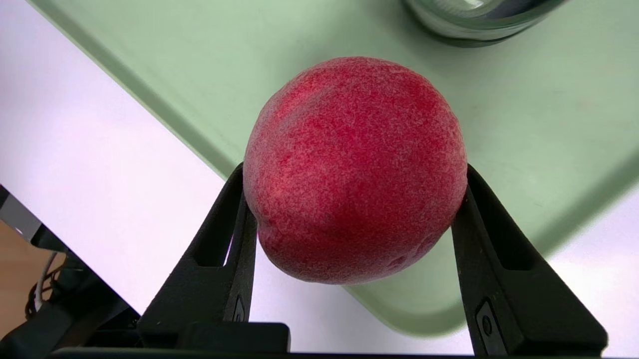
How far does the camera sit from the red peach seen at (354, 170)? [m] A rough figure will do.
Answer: Roughly 0.08 m
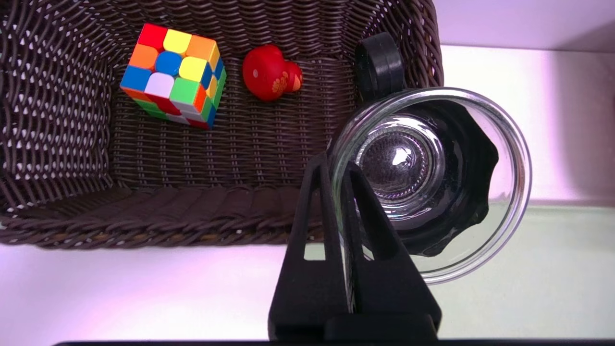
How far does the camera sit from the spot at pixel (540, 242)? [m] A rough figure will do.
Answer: Roughly 0.29 m
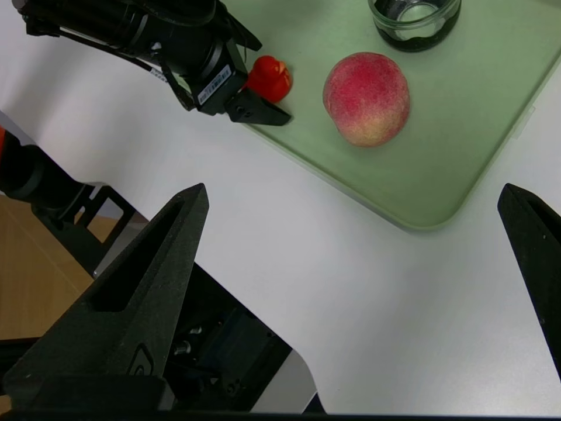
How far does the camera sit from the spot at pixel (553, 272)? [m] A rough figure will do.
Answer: Roughly 0.08 m
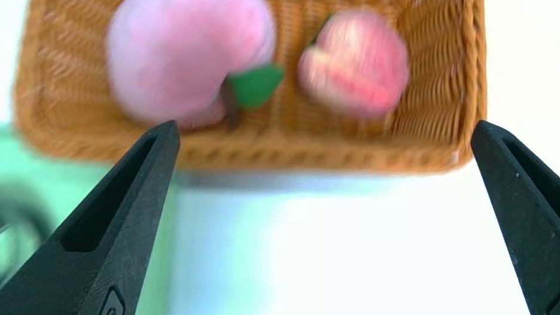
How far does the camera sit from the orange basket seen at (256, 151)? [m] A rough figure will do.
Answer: Roughly 0.23 m
